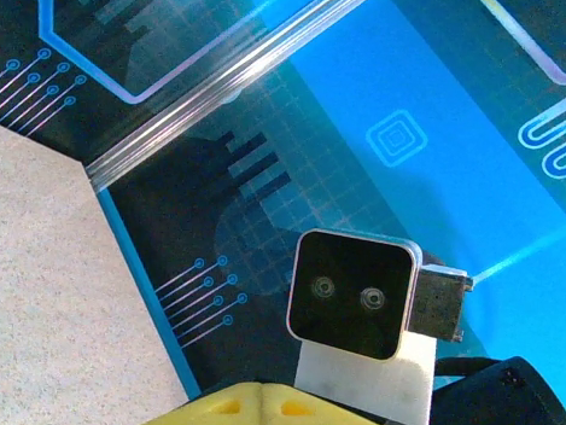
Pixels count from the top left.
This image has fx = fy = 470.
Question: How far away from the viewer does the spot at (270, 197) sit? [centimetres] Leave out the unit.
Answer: 79.5

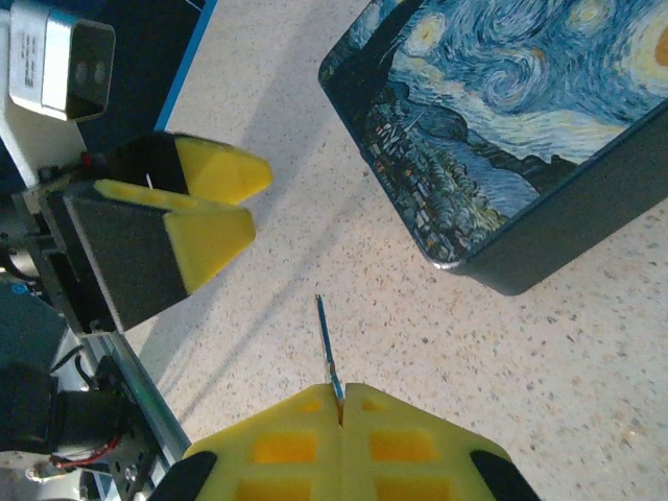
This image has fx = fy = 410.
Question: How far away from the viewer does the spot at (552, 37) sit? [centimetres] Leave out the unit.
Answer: 15.8

